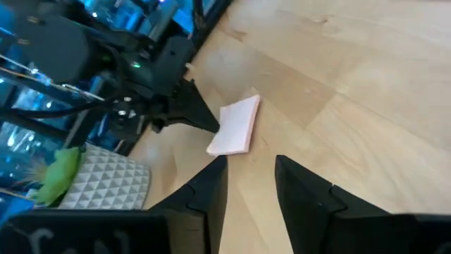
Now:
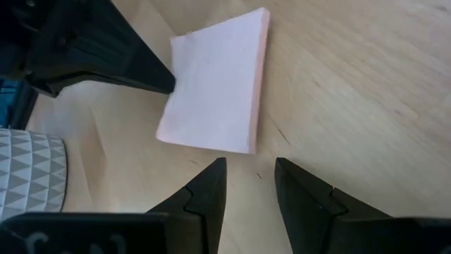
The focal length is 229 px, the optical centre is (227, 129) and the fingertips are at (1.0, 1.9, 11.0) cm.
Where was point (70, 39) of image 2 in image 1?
[183, 103]
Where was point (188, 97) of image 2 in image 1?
[225, 132]
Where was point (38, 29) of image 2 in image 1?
[174, 99]
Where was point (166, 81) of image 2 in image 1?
[215, 125]
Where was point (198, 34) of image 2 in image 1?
[231, 105]
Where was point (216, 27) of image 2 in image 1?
[238, 102]
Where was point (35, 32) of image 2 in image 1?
[172, 100]
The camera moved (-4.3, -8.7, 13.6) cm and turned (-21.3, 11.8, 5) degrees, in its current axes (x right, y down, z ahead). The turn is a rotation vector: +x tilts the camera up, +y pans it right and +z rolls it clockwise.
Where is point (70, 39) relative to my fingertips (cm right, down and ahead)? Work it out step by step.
In image 1: (183, 103)
Lens distortion: small
Corrected for the turn = (183, 103) rotated by (21.3, -11.8, -5) degrees = (115, 10)
Disparity in x = 115 - 70 = 45 px
Pixels from centre = 115 - 227 = -112 px
Depth = (focal length * move right - pixels from centre * move ahead) / disparity = (229 * (-4.3) - (-112) * 13.6) / 45 = (-984.7 - (-1523.2)) / 45 = 538.5 / 45 = 12.0 cm
Right of the camera = (x - centre x) * depth / focal length = (70 - 227) * 12.0 / 229 = -8.2 cm
Down from the camera = (y - centre y) * depth / focal length = (39 - 129) * 12.0 / 229 = -4.7 cm
From the fingertips = (right, down, depth) - fingertips = (-8.2, -4.7, 12.0) - (1.0, 1.9, 11.0) = (-9.2, -6.6, 1.0) cm
Between the fingers? no
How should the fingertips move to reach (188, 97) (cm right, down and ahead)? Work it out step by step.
In image 1: (225, 132)
Lens distortion: small
Corrected for the turn = (225, 132) rotated by (21.3, -11.8, -5) degrees = (171, 44)
Disparity in y = 44 - 97 = -53 px
Pixels from centre = 44 - 129 = -85 px
Depth = (focal length * move down - pixels from centre * move ahead) / disparity = (229 * (-8.7) - (-85) * 13.6) / (-53) = (-1992.3 - (-1156)) / (-53) = -836.3 / (-53) = 15.8 cm
Right of the camera = (x - centre x) * depth / focal length = (188 - 227) * 15.8 / 229 = -2.7 cm
Down from the camera = (y - centre y) * depth / focal length = (97 - 129) * 15.8 / 229 = -2.2 cm
From the fingertips = (right, down, depth) - fingertips = (-2.7, -2.2, 15.8) - (1.0, 1.9, 11.0) = (-3.7, -4.1, 4.8) cm
Between the fingers? no
